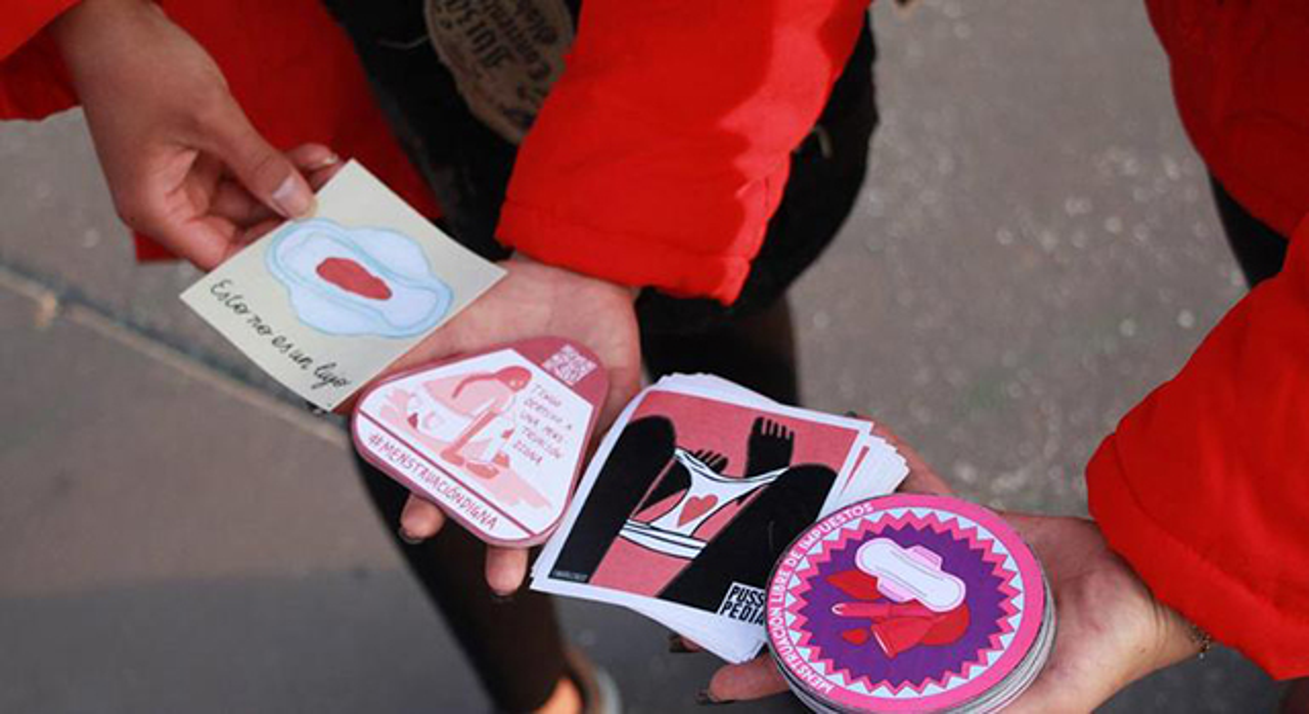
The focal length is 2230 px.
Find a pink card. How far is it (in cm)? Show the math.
Location: (489, 434)
Endpoints: (356, 447), (594, 422)
Span in the image = sqrt((594 - 356)^2 + (447 - 422)^2) = 239 px
Real span: about 7.8 cm
Distance = focal length * real span / span in the image = 2230 * 7.8 / 239 = 72.8 cm
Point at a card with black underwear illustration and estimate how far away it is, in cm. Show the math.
Location: (706, 504)
Endpoints: (547, 590), (866, 422)
Span in the image = sqrt((866 - 547)^2 + (590 - 422)^2) = 361 px
Real span: about 11.5 cm
Distance = focal length * real span / span in the image = 2230 * 11.5 / 361 = 71.0 cm
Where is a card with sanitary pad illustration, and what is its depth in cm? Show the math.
Location: (342, 289)
Endpoints: (207, 322), (493, 264)
Span in the image = sqrt((493 - 207)^2 + (322 - 264)^2) = 292 px
Real span: about 10.3 cm
Distance = focal length * real span / span in the image = 2230 * 10.3 / 292 = 78.7 cm
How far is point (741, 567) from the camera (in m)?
0.689
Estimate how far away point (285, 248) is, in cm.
78.9
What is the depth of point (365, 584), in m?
1.000
